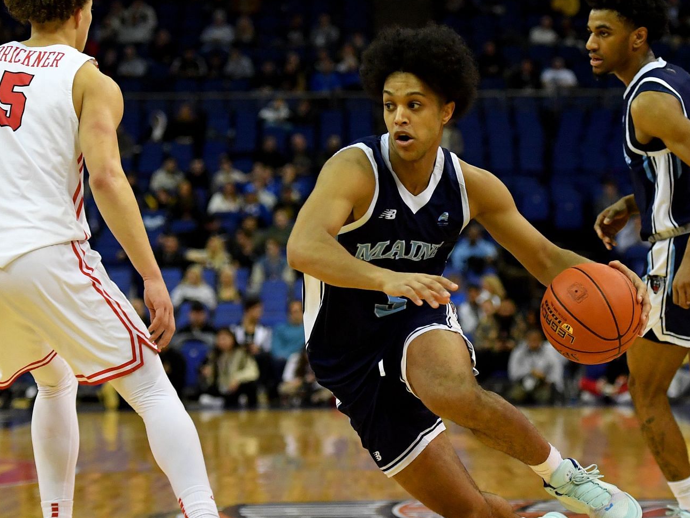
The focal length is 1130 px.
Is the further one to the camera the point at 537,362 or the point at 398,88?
the point at 537,362

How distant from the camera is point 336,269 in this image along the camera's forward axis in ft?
10.7

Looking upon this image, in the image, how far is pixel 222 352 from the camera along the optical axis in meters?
12.1

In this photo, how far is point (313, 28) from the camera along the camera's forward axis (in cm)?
1877

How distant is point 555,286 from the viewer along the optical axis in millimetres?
3644

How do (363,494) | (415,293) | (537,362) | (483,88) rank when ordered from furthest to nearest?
(483,88) → (537,362) → (363,494) → (415,293)

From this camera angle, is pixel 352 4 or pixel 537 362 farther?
pixel 352 4

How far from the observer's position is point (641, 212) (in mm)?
4529

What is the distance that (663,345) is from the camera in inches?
171

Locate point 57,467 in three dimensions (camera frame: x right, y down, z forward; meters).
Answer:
(-0.96, 0.70, 3.77)

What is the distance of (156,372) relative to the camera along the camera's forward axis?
3.46 m

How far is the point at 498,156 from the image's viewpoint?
15.4m

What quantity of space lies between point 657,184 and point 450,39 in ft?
4.11

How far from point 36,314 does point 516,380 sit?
366 inches

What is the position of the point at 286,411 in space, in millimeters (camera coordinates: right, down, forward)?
(-595, 1556, 11483)

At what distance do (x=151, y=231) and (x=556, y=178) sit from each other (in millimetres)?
5486

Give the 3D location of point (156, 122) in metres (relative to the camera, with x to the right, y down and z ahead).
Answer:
(-2.66, -1.91, 15.98)

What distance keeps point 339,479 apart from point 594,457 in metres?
1.82

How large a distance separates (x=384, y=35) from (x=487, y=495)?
4.95 feet

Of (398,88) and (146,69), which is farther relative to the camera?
(146,69)

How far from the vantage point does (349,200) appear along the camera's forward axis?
3474 mm

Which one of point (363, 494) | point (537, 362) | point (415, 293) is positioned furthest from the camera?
point (537, 362)

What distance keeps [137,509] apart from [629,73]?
3011 millimetres
